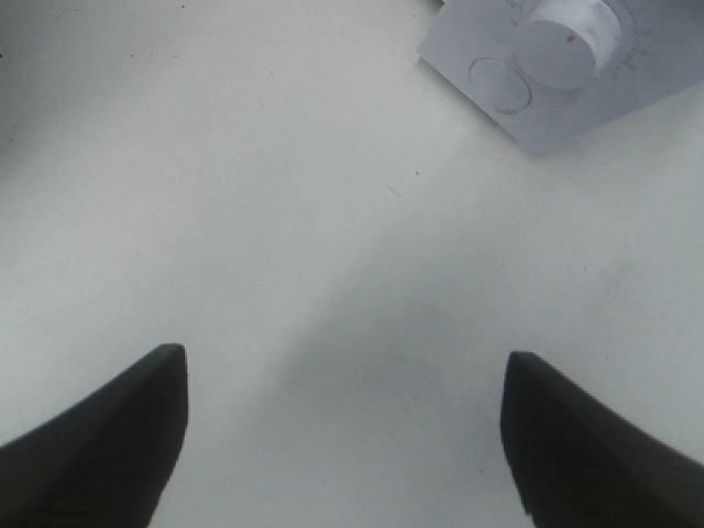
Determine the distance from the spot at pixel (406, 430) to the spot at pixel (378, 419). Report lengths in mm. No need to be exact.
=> approximately 16 mm
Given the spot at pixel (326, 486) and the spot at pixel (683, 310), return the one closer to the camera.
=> the spot at pixel (326, 486)
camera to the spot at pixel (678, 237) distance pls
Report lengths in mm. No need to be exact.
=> approximately 332 mm
